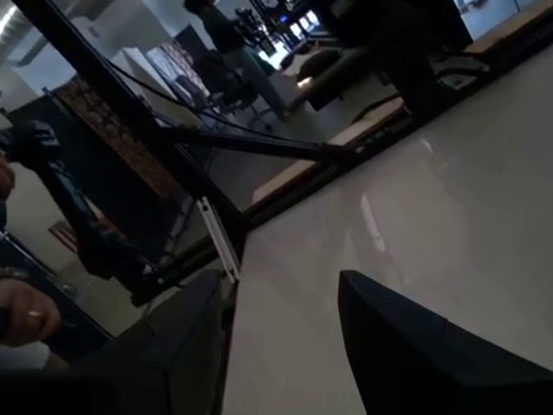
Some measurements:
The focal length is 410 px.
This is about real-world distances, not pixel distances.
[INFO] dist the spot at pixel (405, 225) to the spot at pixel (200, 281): 39.9 centimetres
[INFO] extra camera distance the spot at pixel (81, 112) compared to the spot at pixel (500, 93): 280.0 centimetres
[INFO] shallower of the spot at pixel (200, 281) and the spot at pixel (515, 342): the spot at pixel (200, 281)
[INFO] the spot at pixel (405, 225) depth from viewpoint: 46.2 centimetres
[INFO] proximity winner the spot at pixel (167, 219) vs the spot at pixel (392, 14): the spot at pixel (392, 14)
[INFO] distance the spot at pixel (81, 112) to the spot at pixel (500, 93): 347.2 centimetres
